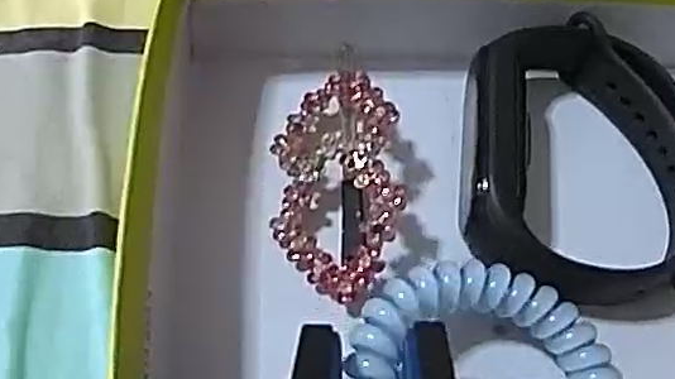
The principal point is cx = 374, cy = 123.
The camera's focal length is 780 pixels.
Q1. so where's the black wristband relative to the camera? x, y, z please, in centimeters, axes x right, y up, z backward.
A1. (5.6, 1.5, -16.6)

Q2. Output the position of the pink beaded clip relative to the camera: x, y, z in centimeters, axes x right, y up, z backward.
A2. (-0.4, 0.5, -16.2)

